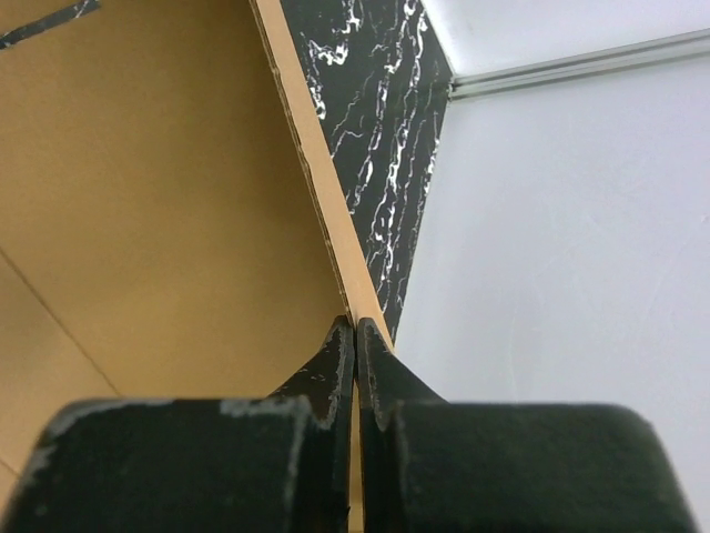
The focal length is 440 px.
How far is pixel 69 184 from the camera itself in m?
0.182

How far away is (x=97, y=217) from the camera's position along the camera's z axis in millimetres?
186

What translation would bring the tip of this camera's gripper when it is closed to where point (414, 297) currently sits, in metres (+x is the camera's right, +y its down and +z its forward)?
(0.079, 0.017, 0.464)

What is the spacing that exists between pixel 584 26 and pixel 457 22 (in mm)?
178

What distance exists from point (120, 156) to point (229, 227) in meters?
0.053

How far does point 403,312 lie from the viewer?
590 millimetres

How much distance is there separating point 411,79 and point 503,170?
0.204m

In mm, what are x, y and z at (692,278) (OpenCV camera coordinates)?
(384, 8, 495)

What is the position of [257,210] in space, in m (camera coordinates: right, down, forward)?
(-0.044, -0.026, 0.188)

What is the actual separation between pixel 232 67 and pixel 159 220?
0.235 feet

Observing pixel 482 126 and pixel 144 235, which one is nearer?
pixel 144 235

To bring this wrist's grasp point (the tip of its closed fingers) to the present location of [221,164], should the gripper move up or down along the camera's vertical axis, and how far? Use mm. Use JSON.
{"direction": "up", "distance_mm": 65}

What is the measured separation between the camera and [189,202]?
188 millimetres

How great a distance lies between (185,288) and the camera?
0.645 feet

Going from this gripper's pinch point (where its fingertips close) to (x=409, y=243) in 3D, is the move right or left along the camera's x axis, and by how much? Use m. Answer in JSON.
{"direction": "right", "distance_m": 0.070}

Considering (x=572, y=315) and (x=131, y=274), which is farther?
(x=572, y=315)

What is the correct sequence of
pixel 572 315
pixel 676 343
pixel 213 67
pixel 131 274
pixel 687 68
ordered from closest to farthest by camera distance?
pixel 213 67, pixel 131 274, pixel 676 343, pixel 572 315, pixel 687 68

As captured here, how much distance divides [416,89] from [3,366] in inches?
21.65

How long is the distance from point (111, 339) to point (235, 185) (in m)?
0.097

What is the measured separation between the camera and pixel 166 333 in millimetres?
204

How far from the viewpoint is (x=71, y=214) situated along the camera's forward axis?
185mm

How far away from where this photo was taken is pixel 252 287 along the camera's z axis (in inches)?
7.67

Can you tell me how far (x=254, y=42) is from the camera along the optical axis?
16.7 cm

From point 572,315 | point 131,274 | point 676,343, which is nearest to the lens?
point 131,274

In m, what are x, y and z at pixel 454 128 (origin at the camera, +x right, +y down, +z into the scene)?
(0.162, -0.245, 0.742)

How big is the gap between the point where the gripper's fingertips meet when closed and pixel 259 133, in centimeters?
9.2

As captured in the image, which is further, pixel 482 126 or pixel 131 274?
pixel 482 126
